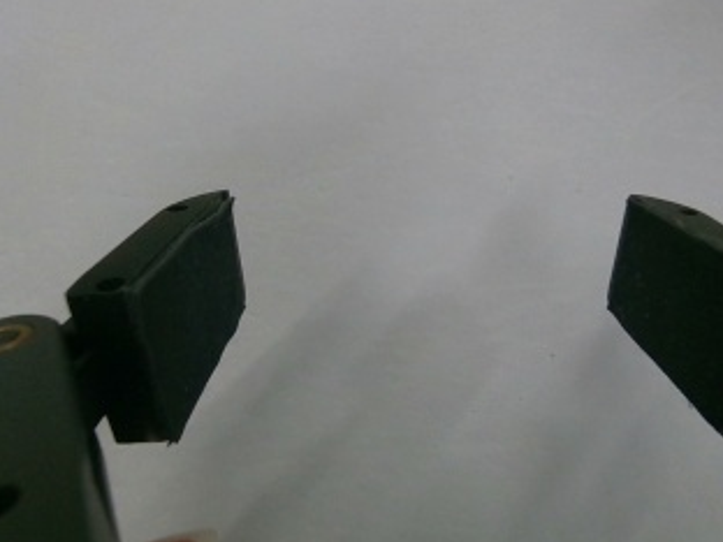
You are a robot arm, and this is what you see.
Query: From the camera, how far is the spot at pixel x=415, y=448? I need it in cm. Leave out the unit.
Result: 11.4
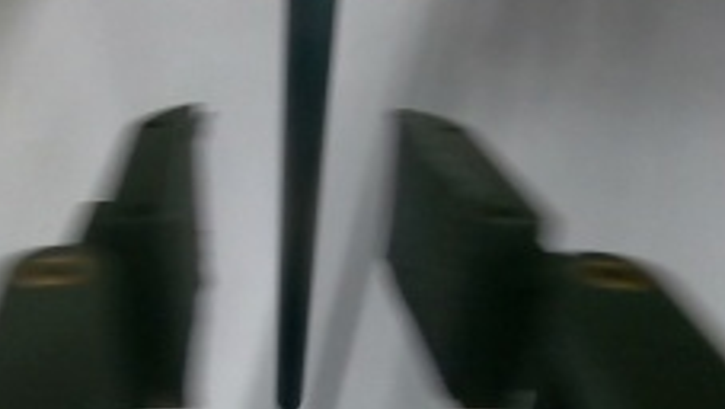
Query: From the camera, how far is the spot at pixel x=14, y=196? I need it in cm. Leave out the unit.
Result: 16.7
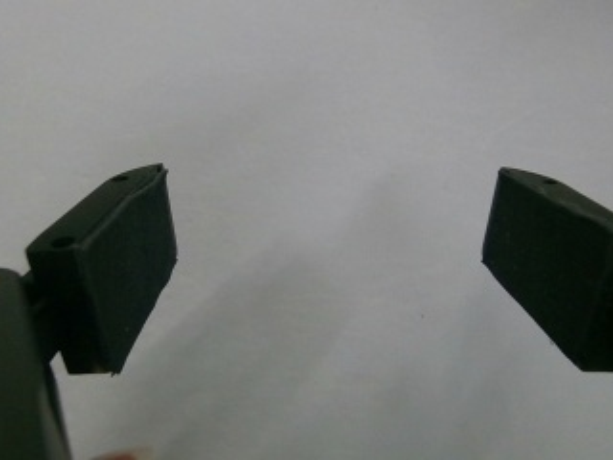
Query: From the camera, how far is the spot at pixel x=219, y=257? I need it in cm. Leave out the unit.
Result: 13.5
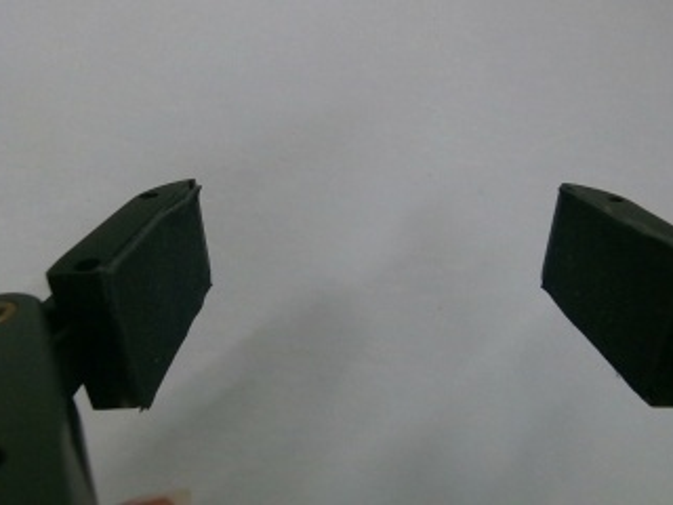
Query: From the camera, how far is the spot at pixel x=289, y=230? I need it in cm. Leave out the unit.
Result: 15.3
